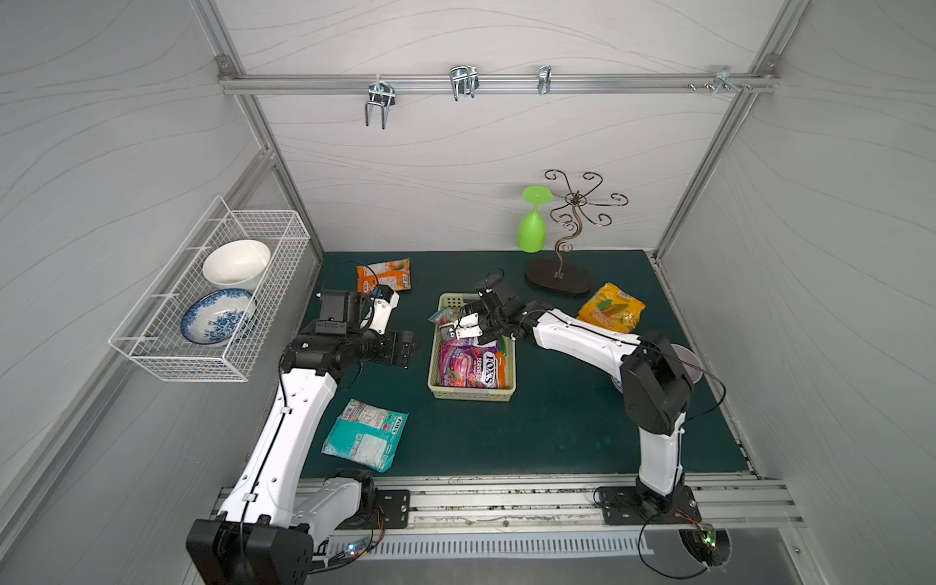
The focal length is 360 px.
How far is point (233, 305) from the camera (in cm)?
67.3
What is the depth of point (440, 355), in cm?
94.6
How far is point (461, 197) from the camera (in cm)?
111.5
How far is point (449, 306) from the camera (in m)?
1.056
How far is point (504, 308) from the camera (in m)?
0.705
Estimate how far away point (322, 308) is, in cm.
57.0
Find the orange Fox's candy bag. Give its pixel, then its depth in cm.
(395, 273), 116.3 cm
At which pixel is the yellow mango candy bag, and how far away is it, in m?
(611, 306), 1.049 m
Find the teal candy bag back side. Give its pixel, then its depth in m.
(368, 434), 0.830 m
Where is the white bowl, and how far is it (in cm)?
(239, 263), 73.0 cm
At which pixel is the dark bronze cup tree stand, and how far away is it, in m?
(573, 209), 0.959 m
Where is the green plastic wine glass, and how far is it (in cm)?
(530, 235), 97.9 cm
